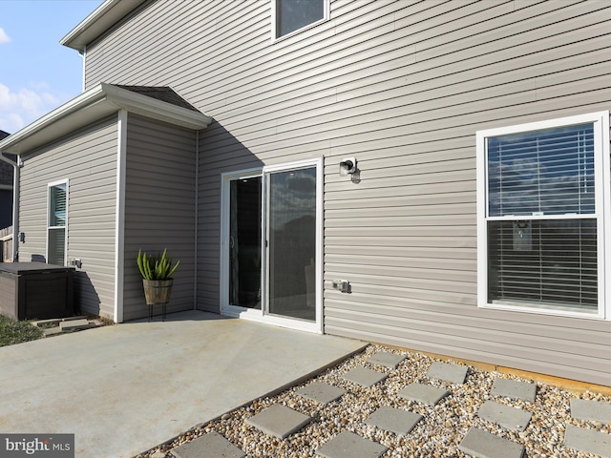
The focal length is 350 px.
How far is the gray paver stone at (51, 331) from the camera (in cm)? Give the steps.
Edge pixels: (42, 333), (60, 329)
Actual size ≈ 21.3 cm
Size in pixels = √((60 - 42)² + (333 - 329)²) = 18 px
Depth = focal length × actual size / size in pixels = 350 × 21.3 / 18 = 414.2 cm
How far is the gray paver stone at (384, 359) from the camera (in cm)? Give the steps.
Edge pixels: (367, 360), (405, 356)
Actual size ≈ 34.4 cm
Size in pixels = √((405 - 367)² + (360 - 356)²) = 38 px
Depth = focal length × actual size / size in pixels = 350 × 34.4 / 38 = 316.8 cm
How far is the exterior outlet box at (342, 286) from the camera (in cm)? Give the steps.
Edge pixels: (331, 285), (351, 287)
Actual size ≈ 21.2 cm
Size in pixels = √((351 - 331)² + (287 - 285)²) = 20 px
Depth = focal length × actual size / size in pixels = 350 × 21.2 / 20 = 371.0 cm
